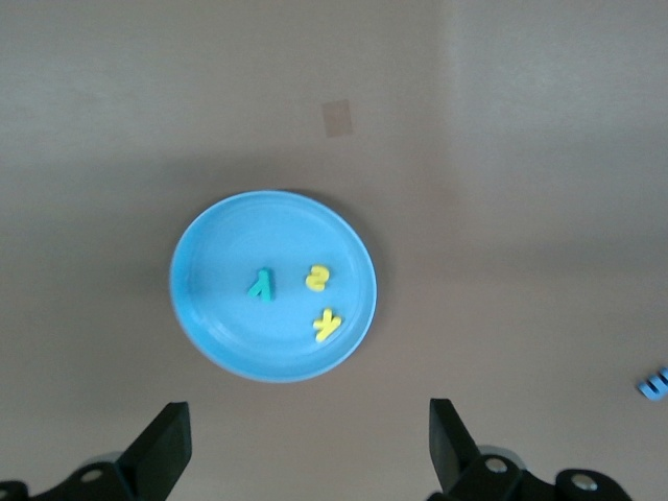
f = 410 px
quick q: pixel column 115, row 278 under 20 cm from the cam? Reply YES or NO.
NO.

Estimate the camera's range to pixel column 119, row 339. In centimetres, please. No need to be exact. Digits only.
44

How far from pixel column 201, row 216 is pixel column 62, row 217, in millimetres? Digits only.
149

